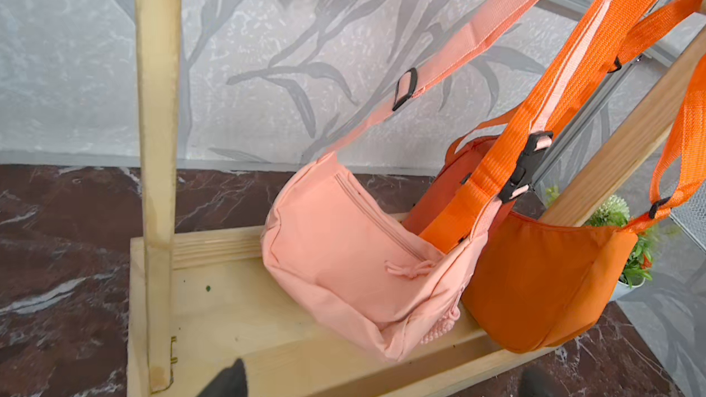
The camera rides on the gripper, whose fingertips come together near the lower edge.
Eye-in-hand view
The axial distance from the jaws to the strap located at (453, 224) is 31 cm.
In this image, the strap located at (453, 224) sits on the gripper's right.
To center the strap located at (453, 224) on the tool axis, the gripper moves 9 cm to the right and 17 cm down.
